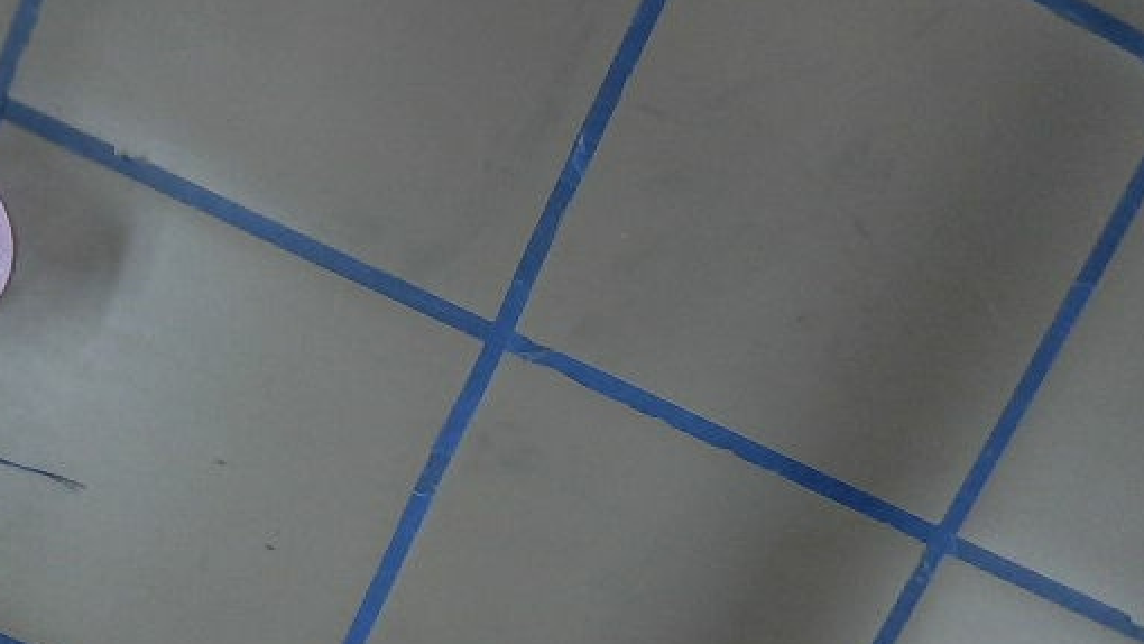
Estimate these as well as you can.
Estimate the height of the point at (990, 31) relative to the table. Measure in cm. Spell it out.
zero centimetres
